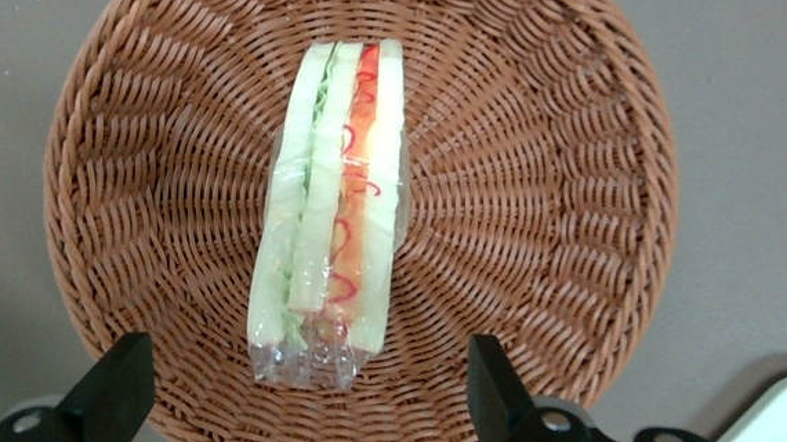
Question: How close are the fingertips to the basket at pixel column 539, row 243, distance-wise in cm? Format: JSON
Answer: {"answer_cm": 17.0}

